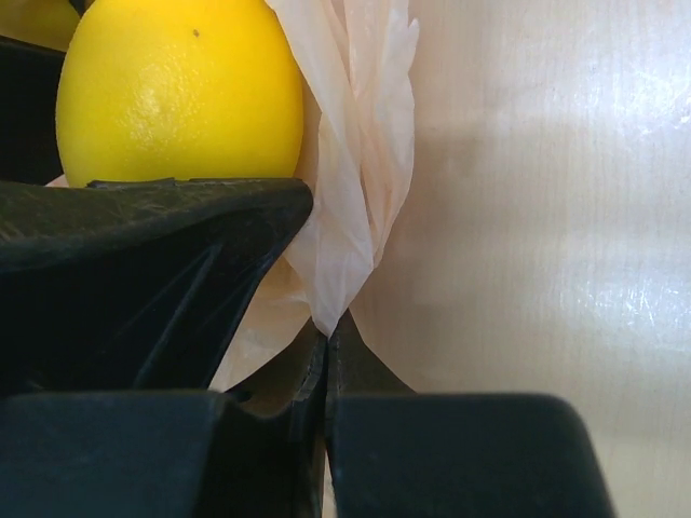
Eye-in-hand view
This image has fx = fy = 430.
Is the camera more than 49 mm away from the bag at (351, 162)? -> Yes
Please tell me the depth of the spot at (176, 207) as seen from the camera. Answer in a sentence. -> From the viewpoint of this photo, the spot at (176, 207) is 82 mm away.
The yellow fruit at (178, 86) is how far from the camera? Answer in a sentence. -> From where the picture was taken, the yellow fruit at (178, 86) is about 98 mm away.
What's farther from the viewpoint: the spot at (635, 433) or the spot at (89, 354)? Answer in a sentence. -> Comparing the spot at (635, 433) with the spot at (89, 354), the object at greater depth is the spot at (635, 433).
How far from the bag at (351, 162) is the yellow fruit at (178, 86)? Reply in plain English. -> Straight-line distance, the yellow fruit at (178, 86) to the bag at (351, 162): 47 mm.
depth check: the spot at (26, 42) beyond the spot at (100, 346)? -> Yes
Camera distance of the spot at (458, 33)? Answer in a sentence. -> Measured from the camera, the spot at (458, 33) is 125 mm away.
